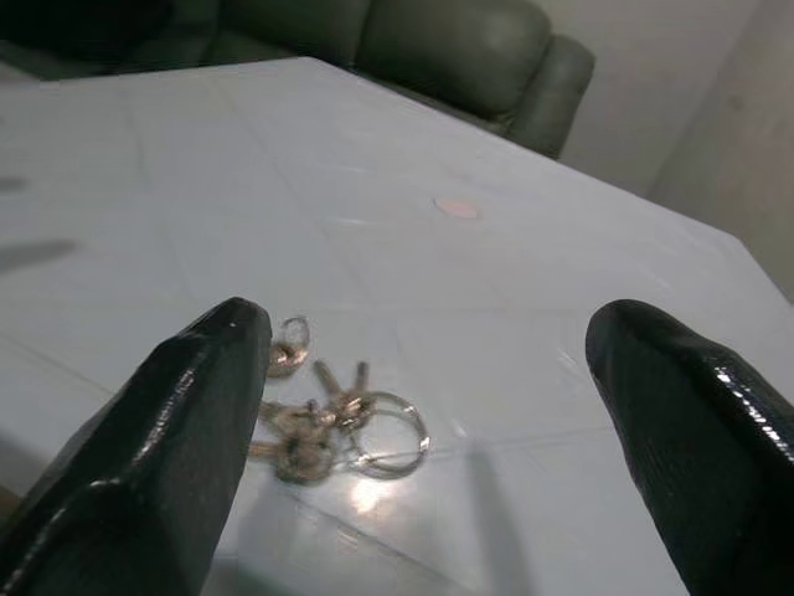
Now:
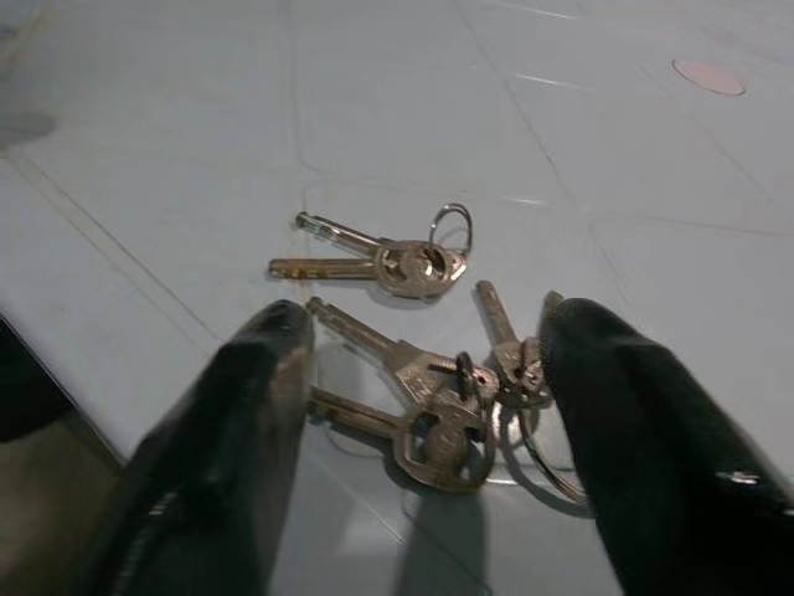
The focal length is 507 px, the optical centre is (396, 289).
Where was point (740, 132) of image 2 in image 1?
[475, 245]
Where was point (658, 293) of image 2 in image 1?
[426, 353]
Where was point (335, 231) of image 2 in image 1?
hidden
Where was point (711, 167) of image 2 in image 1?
[457, 270]
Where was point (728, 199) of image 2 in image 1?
[468, 290]
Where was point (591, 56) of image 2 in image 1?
[377, 199]
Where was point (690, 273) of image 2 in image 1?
[445, 339]
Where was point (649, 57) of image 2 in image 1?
[417, 197]
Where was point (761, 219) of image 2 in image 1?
[487, 300]
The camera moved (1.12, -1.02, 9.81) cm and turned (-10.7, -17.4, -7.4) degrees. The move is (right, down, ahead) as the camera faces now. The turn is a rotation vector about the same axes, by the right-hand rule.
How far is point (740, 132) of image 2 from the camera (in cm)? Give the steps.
In image 1: (475, 245)
Lens distortion: small
Corrected for the turn = (475, 245) rotated by (10.7, 17.4, 7.4) degrees = (665, 160)
Shift in x = 665 - 740 = -75 px
Pixels from centre = 665 - 396 = 269 px
Depth = (focal length * move right - pixels from centre * move ahead) / shift = (507 * 1.12 - 269 * 9.81) / (-75) = (567.84 - 2638.89) / (-75) = -2071.05 / (-75) = 27.6 cm
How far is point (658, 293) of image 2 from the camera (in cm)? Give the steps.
In image 1: (426, 353)
Lens distortion: small
Corrected for the turn = (426, 353) rotated by (10.7, 17.4, 7.4) degrees = (585, 272)
Shift in x = 585 - 658 = -73 px
Pixels from centre = 585 - 396 = 189 px
Depth = (focal length * move right - pixels from centre * move ahead) / shift = (507 * 1.12 - 189 * 9.81) / (-73) = (567.84 - 1854.09) / (-73) = -1286.25 / (-73) = 17.6 cm
